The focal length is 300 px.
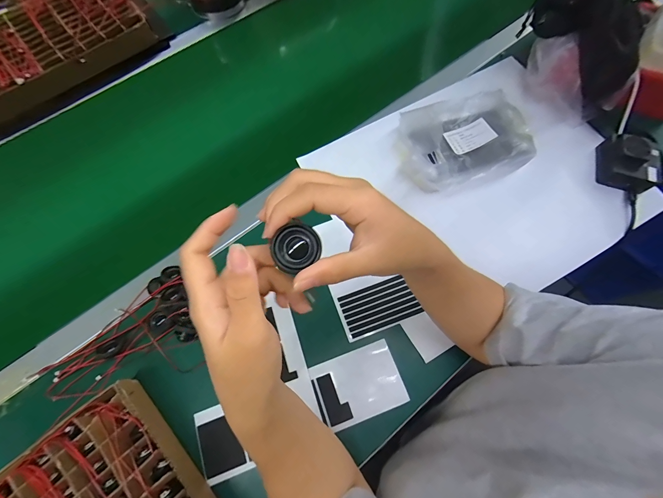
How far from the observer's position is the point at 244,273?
0.555 feet

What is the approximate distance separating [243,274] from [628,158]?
0.59 metres

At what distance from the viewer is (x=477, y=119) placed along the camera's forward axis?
1.610 feet

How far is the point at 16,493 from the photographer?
1.053ft

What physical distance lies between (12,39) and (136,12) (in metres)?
0.25

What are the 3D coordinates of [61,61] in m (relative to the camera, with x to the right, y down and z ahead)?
(-0.502, -0.350, 0.553)

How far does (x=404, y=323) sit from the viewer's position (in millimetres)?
408

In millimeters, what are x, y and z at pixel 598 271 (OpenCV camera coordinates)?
(893, 74, 993)

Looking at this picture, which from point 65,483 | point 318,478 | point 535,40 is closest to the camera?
point 318,478

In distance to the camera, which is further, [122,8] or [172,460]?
[122,8]

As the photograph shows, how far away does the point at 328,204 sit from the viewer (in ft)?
0.59

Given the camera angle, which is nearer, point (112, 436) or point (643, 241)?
point (112, 436)

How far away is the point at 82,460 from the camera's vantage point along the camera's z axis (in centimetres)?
33.0

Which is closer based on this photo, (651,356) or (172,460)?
(651,356)

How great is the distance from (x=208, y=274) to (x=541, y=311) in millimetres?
296

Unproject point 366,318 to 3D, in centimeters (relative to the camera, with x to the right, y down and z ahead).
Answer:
(5.0, 9.8, 41.8)

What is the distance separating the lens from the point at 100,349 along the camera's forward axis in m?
0.39

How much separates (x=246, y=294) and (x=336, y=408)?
0.28m

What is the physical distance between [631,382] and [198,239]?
0.30 metres

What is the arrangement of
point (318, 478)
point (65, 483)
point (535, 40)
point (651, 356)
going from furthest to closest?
point (535, 40)
point (65, 483)
point (318, 478)
point (651, 356)

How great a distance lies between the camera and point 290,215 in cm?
18.0

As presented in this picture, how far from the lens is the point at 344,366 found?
401 mm

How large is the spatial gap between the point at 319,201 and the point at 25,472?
453 millimetres
